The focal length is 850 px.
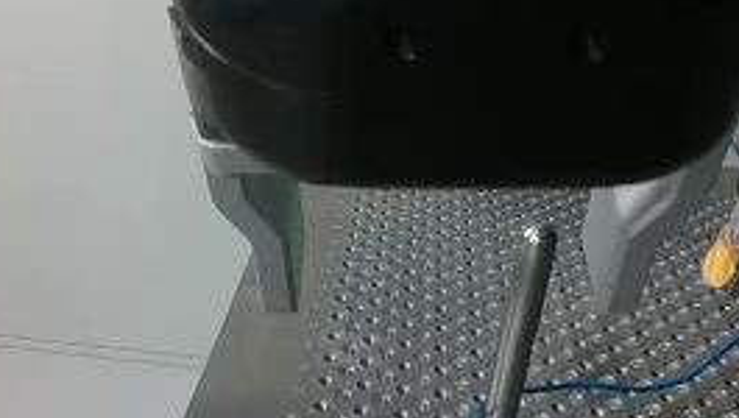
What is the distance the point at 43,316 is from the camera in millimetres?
1463

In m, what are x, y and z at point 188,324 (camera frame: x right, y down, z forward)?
(-0.312, 0.199, 1.456)

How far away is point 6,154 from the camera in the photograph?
1318 millimetres

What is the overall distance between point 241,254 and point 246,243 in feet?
0.075

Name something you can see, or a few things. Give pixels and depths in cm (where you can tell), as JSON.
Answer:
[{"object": "blue cable", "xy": [659, 385]}, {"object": "upright metal post", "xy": [503, 402], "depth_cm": 28.5}]

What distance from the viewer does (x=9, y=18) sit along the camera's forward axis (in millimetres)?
1217

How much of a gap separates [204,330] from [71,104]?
1.433 ft

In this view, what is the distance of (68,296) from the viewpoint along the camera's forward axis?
56.78 inches

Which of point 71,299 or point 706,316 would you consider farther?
point 71,299

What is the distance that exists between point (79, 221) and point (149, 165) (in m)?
0.162

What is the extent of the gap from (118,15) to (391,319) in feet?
2.858

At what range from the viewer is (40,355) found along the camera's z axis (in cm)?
147.7

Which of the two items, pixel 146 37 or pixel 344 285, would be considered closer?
pixel 344 285

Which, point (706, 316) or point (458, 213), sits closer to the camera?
point (706, 316)

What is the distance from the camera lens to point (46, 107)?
1.277 m

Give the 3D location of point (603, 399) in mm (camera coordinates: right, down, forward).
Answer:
(123, 100, 439)

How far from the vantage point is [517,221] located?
617 millimetres

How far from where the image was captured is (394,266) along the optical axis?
54.5 cm
